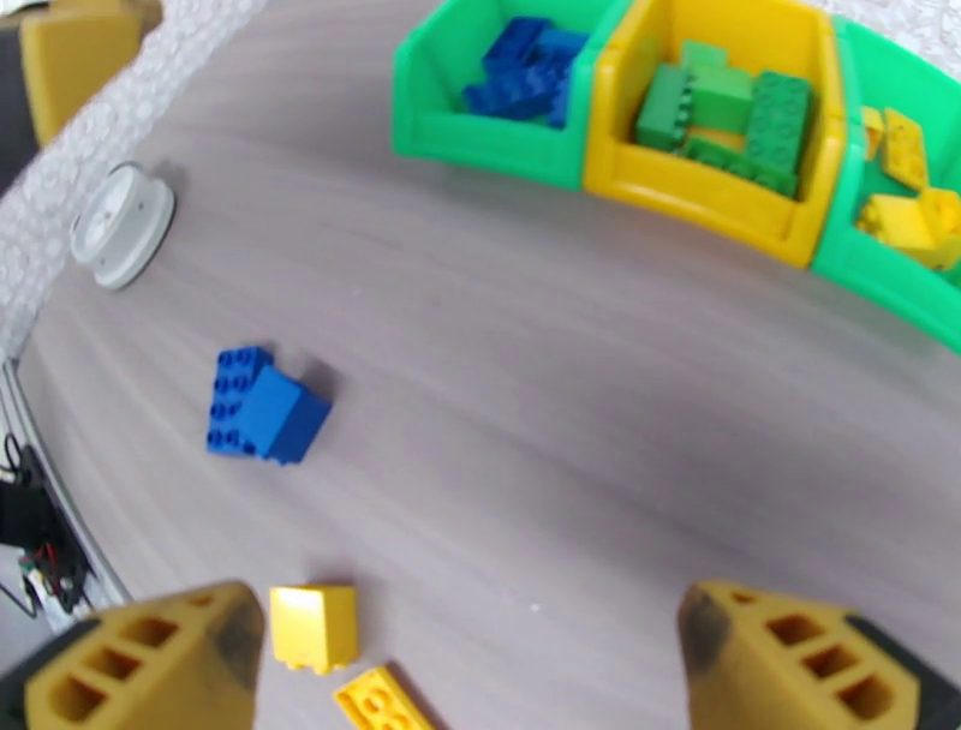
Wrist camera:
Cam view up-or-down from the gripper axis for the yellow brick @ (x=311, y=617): Down.
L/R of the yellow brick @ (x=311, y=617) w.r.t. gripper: Left.
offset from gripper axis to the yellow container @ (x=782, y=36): Right: 196 mm; up: 177 mm.
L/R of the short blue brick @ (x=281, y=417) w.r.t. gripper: Left.
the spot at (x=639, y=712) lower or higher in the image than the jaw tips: Lower.
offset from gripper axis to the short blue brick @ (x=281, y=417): Left: 99 mm; down: 46 mm.
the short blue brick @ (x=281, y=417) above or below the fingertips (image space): Above.
